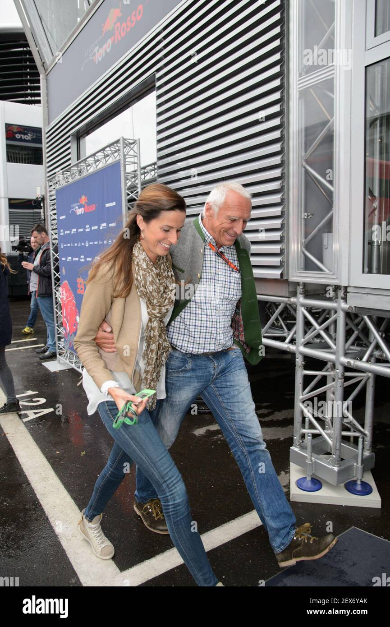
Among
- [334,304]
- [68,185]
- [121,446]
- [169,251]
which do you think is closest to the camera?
[121,446]

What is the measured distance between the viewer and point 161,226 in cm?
216

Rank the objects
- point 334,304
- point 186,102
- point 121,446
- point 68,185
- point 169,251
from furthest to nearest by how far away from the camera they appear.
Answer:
point 68,185
point 186,102
point 334,304
point 169,251
point 121,446

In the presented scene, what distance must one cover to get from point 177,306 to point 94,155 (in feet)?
14.7

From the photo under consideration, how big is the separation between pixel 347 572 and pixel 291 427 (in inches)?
91.8

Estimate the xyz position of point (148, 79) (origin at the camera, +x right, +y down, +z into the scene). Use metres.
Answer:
(-0.65, -3.26, 6.13)

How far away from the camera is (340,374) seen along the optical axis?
11.0 ft

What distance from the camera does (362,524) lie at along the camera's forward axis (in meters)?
3.05

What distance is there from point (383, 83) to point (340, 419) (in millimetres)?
2423

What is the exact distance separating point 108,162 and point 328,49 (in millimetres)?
3139

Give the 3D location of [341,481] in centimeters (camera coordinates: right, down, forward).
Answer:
(114, 130, 342)

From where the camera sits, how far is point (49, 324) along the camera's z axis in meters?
8.30

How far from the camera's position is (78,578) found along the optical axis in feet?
8.41

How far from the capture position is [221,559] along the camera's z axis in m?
2.69

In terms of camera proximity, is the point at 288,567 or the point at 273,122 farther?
the point at 273,122

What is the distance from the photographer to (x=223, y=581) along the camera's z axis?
97.9 inches

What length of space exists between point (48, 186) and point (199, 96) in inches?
260

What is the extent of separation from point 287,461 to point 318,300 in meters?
1.56

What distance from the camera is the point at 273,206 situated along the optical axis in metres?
4.05

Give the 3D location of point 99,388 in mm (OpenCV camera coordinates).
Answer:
(-450, 355, 2088)

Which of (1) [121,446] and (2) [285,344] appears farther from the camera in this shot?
(2) [285,344]

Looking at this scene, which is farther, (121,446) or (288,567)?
(288,567)
